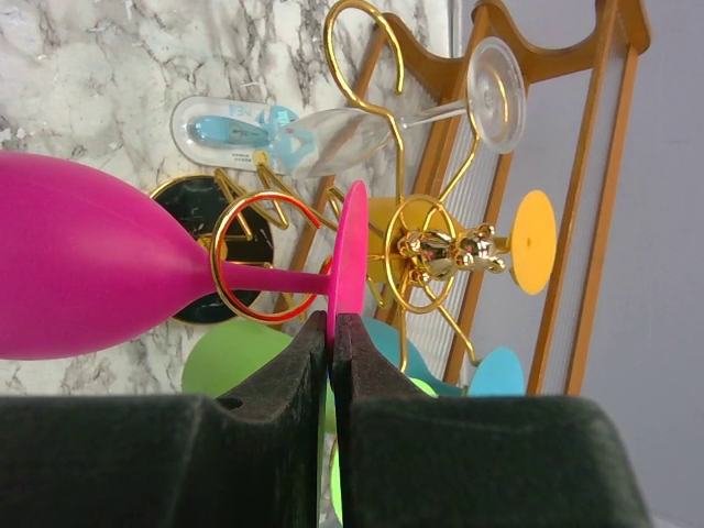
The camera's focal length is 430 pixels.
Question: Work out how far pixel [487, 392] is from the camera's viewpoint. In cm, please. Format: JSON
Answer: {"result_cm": 27.1}

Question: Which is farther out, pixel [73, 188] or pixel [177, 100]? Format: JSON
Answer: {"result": "pixel [177, 100]"}

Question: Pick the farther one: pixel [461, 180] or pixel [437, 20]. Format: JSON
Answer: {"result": "pixel [437, 20]"}

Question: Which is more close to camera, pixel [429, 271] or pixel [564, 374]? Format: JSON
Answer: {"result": "pixel [429, 271]"}

